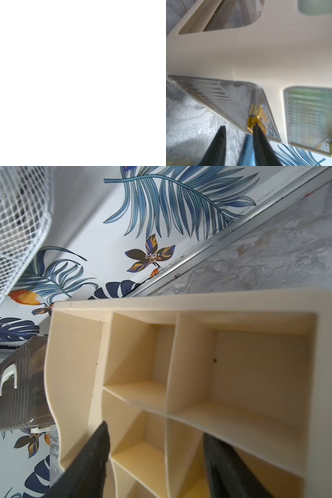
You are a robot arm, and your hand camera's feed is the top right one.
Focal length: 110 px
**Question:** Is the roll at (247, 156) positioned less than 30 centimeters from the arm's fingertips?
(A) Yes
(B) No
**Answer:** (A) Yes

